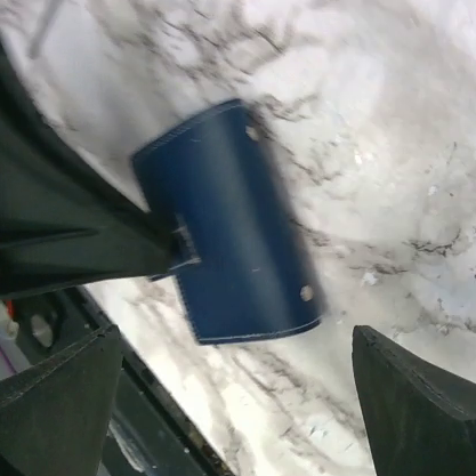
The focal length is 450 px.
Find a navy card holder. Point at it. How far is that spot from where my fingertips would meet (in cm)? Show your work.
Where the fingertips would meet: pixel (234, 336), depth ≈ 14.9 cm
Navy card holder: pixel (207, 176), depth ≈ 19.5 cm
Forward = object depth − fingertip depth = 19.5 − 14.9 = 4.6 cm
Right of the fingertips ≈ -1.4 cm
Down from the fingertips ≈ -6.3 cm
Straight-line distance = √(forward² + right² + down²) = √(4.6² + (-1.4)² + (-6.3)²) = 7.9 cm
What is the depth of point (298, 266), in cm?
19.9
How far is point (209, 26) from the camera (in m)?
0.198
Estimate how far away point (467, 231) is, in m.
0.160
